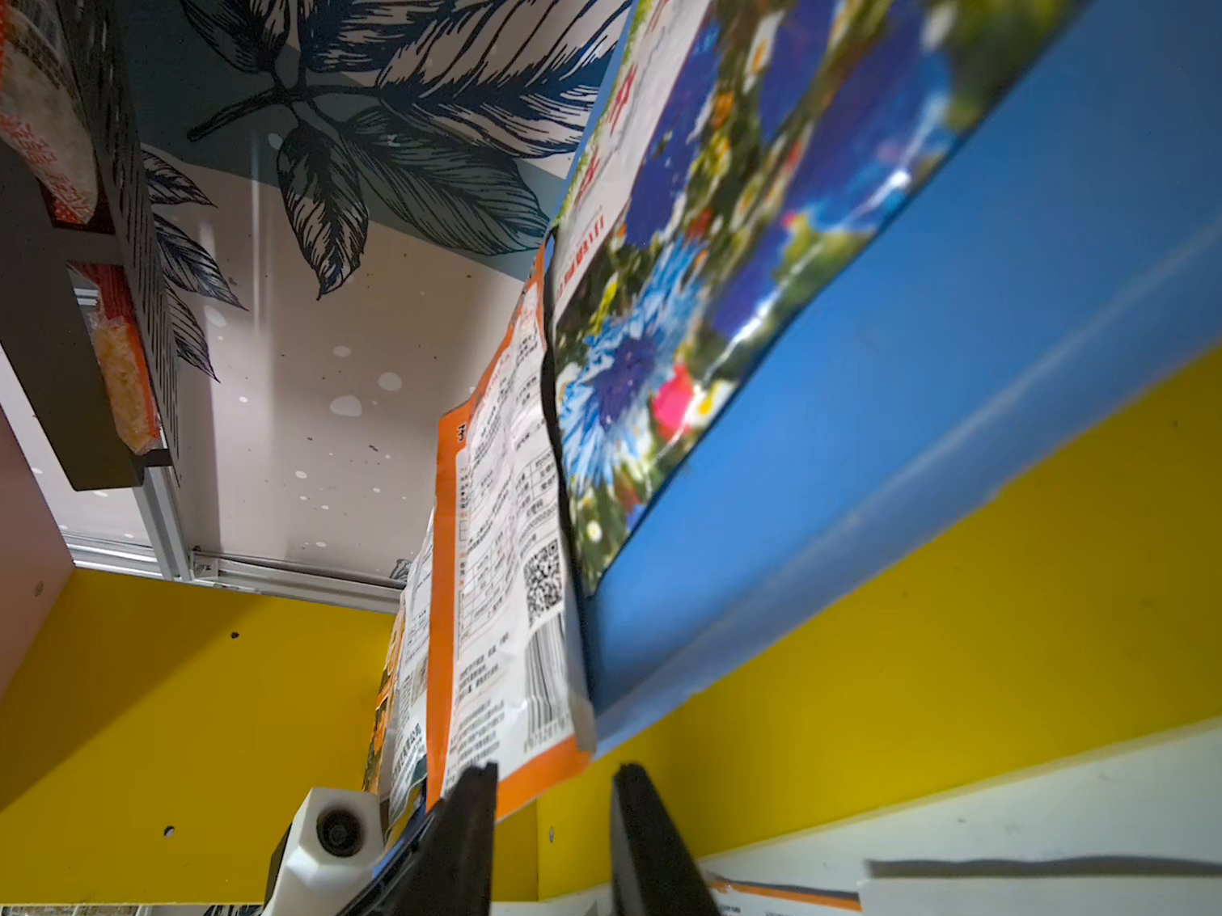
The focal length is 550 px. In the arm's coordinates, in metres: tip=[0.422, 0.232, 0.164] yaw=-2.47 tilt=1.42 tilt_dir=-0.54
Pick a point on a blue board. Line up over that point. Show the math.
Blue board: pixel (1111, 230)
Where the gripper would land: (1093, 859)
Offset right in the picture ≈ 0.095 m
Offset up in the picture ≈ 0.018 m
Picture right, in the arm's axes = (cos(yaw), sin(yaw)) = (cos(-2.47), sin(-2.47)) = (-0.783, -0.622)
Picture up, in the arm's axes = (-sin(yaw), cos(yaw)) = (0.622, -0.783)
Move = offset right × picture right + offset up × picture up = 0.095 × (-0.783, -0.622) + 0.018 × (0.622, -0.783) = (-0.063, -0.073) m
Goal = tip + move = (0.422, 0.232) + (-0.063, -0.073) = (0.359, 0.159) m
Length of the move = √((-0.063)² + (-0.073)²) = 0.096 m
Lined up to begin with (within 0.02 m)? 0.096 ≥ 0.02, so no
